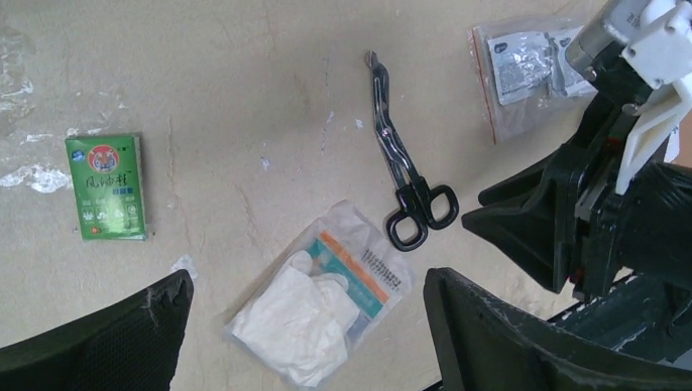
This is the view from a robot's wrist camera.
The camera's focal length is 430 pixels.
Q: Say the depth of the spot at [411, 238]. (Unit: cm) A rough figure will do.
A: Looks like 33 centimetres.
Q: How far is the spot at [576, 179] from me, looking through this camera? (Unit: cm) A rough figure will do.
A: Roughly 19 centimetres.
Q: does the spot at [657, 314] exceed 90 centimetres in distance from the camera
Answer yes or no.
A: no
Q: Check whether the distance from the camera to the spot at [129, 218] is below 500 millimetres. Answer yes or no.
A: yes
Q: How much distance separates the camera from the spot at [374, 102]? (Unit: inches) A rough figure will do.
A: The spot at [374, 102] sits about 12 inches away.
